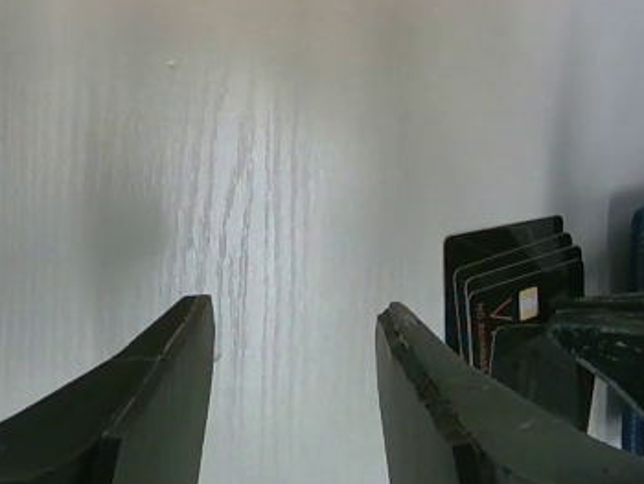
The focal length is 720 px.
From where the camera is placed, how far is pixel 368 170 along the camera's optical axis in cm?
21.7

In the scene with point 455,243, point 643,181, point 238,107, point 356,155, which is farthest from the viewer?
point 643,181

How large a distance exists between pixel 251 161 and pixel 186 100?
0.025m

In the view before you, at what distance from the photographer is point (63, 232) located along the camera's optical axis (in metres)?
0.176

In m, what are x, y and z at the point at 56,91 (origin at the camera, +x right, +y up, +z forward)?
(-0.064, 0.036, 0.169)

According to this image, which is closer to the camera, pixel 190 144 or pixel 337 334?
pixel 190 144

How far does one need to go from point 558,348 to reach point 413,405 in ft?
0.583

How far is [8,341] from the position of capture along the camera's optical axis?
174mm

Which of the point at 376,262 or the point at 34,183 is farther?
the point at 376,262

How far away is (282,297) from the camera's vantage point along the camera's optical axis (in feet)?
0.688

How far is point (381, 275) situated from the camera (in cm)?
22.6

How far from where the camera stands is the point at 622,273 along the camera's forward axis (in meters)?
0.280

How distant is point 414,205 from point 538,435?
148 millimetres

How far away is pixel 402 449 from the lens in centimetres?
11.8

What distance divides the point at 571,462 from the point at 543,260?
19.1 cm

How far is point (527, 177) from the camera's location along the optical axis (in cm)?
24.8

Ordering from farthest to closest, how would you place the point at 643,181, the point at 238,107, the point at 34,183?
the point at 643,181 > the point at 238,107 > the point at 34,183

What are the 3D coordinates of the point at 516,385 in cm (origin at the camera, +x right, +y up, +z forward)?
(6.9, -5.1, 26.0)

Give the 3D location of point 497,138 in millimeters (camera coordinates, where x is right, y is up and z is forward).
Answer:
(58, 34, 239)

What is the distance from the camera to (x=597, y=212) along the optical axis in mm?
267

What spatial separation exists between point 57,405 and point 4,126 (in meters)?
0.100

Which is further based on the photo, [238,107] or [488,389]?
[238,107]

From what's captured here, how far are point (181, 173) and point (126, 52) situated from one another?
0.034 m
